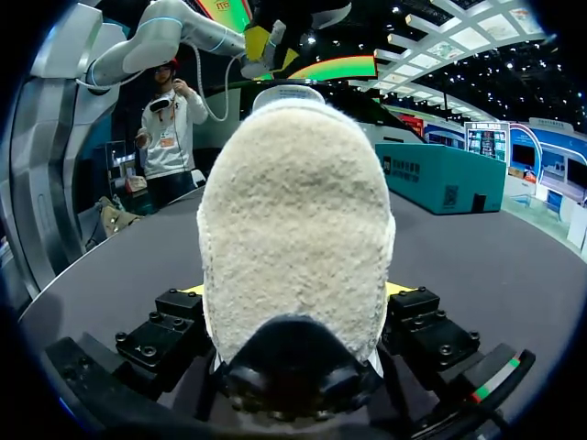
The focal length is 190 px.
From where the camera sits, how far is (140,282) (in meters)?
0.142

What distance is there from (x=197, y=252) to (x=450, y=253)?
1.041ft

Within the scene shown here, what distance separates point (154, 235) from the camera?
25.4 centimetres

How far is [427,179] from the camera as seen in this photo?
0.344 metres

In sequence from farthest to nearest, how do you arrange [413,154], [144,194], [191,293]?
[144,194] > [413,154] > [191,293]

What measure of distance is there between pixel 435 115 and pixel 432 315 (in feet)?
25.769

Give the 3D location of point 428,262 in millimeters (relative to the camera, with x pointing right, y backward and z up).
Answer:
(147, -177, -58)

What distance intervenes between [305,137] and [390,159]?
55.4 cm

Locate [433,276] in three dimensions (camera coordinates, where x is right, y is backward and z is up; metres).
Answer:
(0.136, -0.153, -0.066)

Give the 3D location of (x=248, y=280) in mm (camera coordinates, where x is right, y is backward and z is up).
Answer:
(-15, -54, -21)

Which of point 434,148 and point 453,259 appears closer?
point 453,259

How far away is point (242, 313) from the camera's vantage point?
0.053 meters

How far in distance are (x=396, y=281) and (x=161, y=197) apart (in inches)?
53.50

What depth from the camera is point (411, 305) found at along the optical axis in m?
0.065

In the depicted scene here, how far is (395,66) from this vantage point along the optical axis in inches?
181.87

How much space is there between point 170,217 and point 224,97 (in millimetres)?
2567

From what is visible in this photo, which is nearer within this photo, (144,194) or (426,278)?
(426,278)

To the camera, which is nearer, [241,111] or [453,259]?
[453,259]

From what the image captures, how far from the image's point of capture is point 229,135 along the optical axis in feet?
7.495

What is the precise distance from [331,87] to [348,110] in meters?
0.399

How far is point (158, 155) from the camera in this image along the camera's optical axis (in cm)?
99.4

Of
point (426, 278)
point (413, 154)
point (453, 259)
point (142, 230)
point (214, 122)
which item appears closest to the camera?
point (426, 278)

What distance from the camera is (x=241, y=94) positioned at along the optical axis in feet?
7.416
